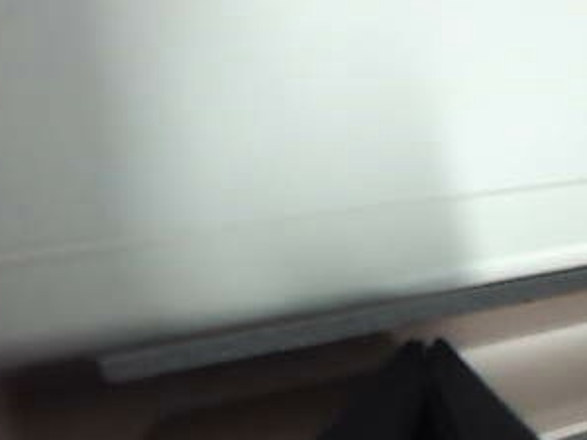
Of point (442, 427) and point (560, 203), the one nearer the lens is point (442, 427).
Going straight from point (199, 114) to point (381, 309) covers 4 cm.
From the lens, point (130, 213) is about 12 cm away.
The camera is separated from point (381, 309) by 14 cm.
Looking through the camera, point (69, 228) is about 12 cm away.
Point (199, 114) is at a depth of 13 cm.
